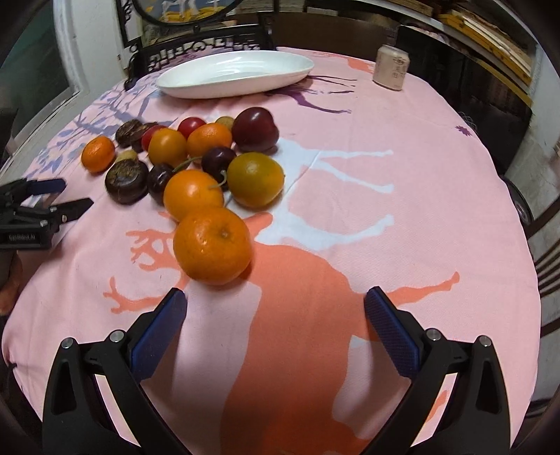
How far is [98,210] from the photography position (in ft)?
0.469

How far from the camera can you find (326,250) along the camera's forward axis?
12.7 centimetres

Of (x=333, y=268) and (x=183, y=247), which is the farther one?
(x=333, y=268)

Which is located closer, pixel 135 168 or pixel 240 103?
pixel 135 168

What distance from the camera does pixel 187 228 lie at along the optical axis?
96mm

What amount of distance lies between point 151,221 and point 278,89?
0.811 feet

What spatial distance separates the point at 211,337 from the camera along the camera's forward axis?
0.322 ft

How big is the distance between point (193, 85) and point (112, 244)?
7.54 inches

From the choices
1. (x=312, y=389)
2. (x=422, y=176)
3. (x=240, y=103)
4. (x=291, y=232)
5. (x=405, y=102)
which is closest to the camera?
(x=312, y=389)

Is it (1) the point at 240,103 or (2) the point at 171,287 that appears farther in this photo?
(1) the point at 240,103

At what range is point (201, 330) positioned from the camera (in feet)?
0.327

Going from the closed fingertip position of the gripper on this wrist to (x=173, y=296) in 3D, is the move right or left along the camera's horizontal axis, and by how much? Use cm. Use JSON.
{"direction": "left", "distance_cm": 5.3}

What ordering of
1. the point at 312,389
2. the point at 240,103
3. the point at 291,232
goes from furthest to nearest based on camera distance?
the point at 240,103 > the point at 291,232 > the point at 312,389

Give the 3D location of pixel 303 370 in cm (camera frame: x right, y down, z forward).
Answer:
(1.3, 7.0, 9.0)

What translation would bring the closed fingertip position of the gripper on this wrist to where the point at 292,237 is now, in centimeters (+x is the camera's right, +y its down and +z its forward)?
(0.8, -3.1, 0.3)

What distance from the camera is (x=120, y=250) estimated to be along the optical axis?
0.123 m

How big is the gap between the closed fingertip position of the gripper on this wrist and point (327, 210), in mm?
61

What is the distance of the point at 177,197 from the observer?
11.7 cm

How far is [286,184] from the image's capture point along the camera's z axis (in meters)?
0.157

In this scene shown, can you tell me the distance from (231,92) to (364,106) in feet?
0.575

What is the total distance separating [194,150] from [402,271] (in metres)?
0.170

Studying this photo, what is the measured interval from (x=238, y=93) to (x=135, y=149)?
136 millimetres

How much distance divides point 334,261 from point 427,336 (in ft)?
0.231

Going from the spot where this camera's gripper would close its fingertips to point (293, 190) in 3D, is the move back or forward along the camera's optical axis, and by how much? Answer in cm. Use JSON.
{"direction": "forward", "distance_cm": 2.4}

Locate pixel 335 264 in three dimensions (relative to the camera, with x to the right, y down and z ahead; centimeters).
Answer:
(3.4, 2.1, 12.2)

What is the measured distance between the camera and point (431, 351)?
53mm

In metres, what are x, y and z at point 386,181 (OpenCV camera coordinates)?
(0.091, -0.039, 0.160)
